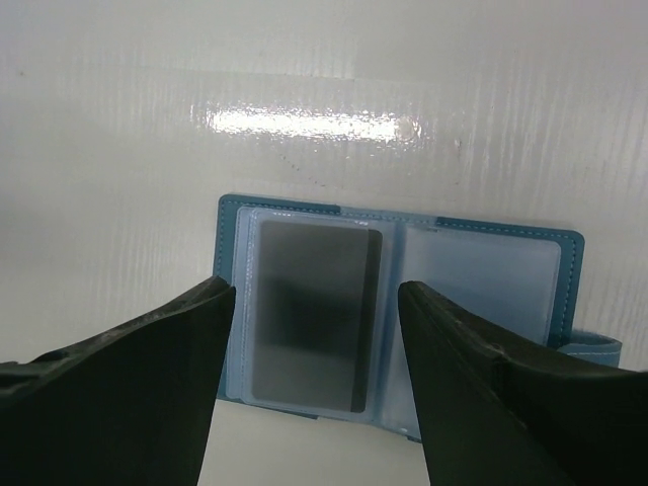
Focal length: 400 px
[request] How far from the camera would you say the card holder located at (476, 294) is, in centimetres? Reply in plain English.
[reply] The depth of the card holder located at (476, 294) is 17.3 cm.
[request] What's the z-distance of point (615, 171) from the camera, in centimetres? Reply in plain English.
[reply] The depth of point (615, 171) is 16.3 cm.
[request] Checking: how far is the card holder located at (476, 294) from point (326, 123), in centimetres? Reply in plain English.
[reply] The card holder located at (476, 294) and point (326, 123) are 10.0 cm apart.
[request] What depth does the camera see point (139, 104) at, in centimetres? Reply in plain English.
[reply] The distance from the camera to point (139, 104) is 19.1 cm.
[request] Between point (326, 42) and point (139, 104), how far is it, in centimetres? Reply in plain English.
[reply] Taking depth into account, point (139, 104) and point (326, 42) are 9.4 cm apart.
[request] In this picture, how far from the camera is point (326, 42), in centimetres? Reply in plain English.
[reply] Point (326, 42) lies at roughly 17.5 cm from the camera.
